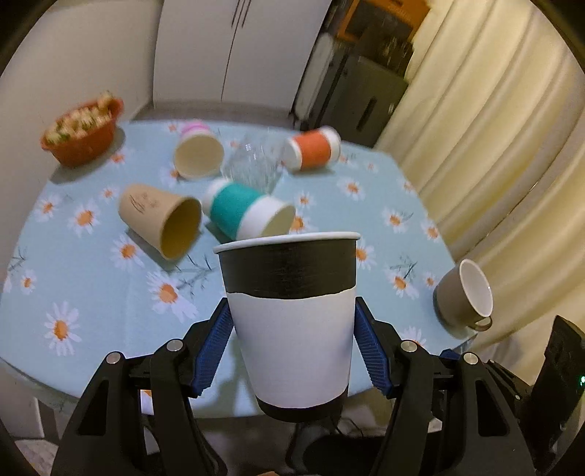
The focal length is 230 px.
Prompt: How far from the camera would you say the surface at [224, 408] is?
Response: It's roughly 6.3 inches from the lens.

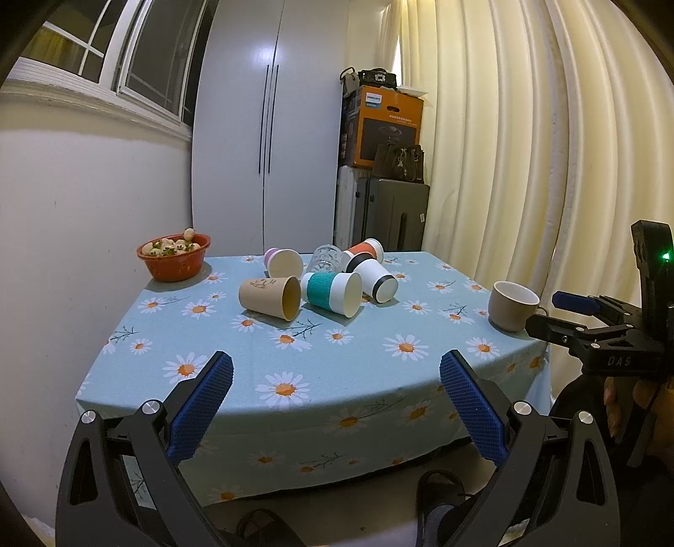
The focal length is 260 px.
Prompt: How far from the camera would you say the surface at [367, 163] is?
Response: It's roughly 57.8 inches from the lens.

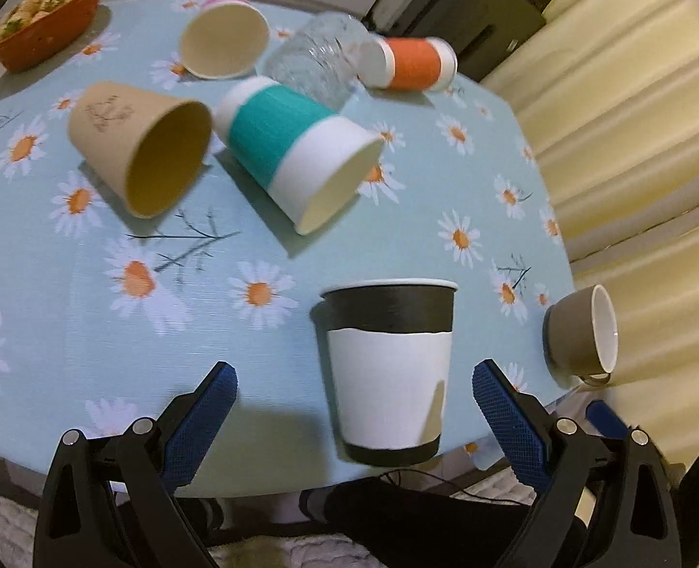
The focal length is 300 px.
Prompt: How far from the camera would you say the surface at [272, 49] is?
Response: It's roughly 9.1 inches from the lens.

